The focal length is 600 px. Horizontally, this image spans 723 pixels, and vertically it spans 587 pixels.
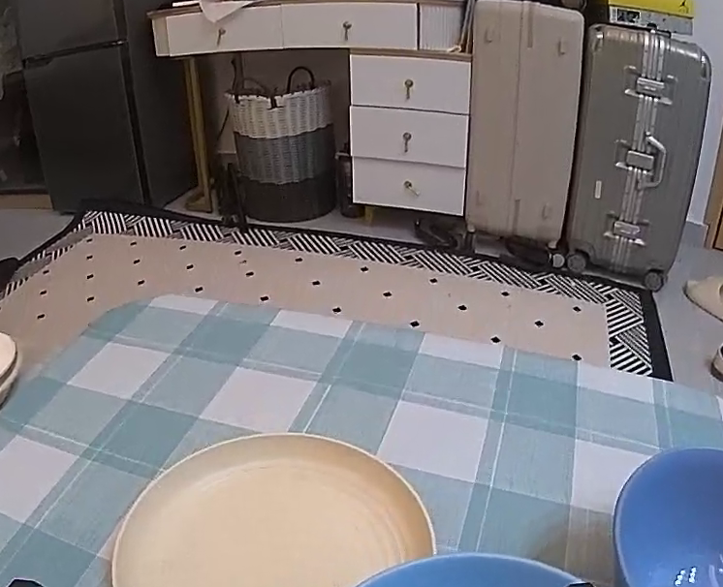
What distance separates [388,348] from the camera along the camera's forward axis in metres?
0.64

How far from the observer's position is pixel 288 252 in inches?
84.07

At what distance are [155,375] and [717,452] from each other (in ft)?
1.75

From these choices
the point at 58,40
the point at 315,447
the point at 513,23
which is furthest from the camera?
the point at 58,40

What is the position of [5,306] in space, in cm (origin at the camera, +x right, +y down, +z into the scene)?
(-124.4, -0.7, 182.9)

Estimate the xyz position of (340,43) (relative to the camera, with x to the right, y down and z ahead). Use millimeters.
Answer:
(-53, -886, 1952)

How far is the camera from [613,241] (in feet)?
6.32

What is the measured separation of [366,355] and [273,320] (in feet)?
0.42

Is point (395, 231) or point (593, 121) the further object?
point (395, 231)

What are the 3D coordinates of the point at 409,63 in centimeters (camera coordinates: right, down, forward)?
(17.5, -79.8, 193.3)

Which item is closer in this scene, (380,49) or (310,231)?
(380,49)

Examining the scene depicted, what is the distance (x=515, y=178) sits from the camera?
1.99 m

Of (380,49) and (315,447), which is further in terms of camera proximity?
(380,49)

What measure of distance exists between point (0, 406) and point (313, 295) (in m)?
1.23

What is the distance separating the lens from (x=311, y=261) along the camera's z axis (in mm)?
2068

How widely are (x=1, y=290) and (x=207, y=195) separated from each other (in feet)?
3.31

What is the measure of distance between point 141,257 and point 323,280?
2.391 ft

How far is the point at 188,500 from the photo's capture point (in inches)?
17.06

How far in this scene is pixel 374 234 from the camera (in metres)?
2.27

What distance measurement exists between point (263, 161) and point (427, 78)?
2.373ft

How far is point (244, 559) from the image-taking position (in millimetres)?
391

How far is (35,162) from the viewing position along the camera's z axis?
8.563 ft

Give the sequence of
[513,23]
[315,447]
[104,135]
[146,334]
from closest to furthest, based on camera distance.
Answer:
[315,447]
[146,334]
[513,23]
[104,135]
